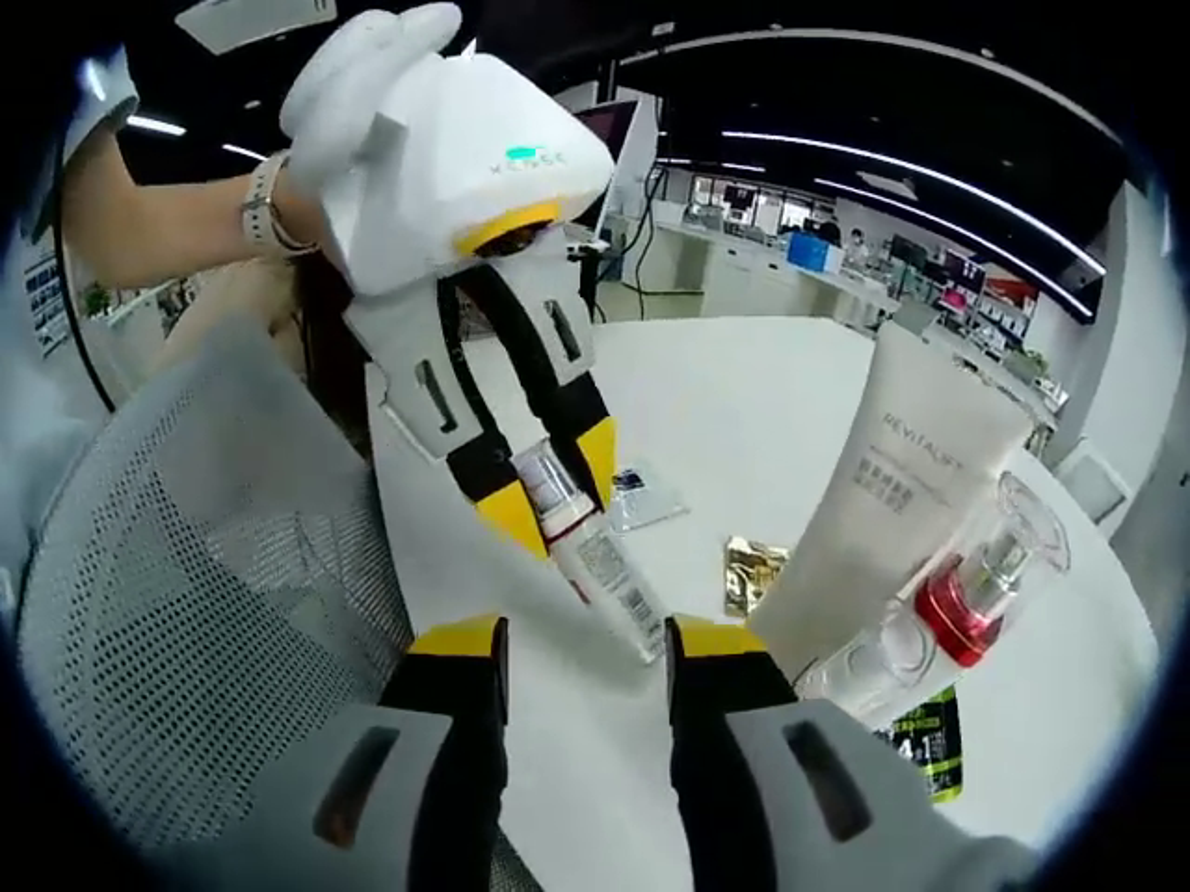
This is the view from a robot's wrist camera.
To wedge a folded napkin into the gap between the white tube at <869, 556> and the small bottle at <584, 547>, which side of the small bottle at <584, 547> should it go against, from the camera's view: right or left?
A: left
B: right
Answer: B
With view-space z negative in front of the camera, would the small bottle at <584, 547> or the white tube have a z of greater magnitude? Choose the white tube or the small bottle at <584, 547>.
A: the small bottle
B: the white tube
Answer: A
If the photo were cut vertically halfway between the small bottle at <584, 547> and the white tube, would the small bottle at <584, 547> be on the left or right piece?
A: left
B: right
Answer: A
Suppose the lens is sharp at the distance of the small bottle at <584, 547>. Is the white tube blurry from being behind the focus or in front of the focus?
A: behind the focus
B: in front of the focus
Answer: B
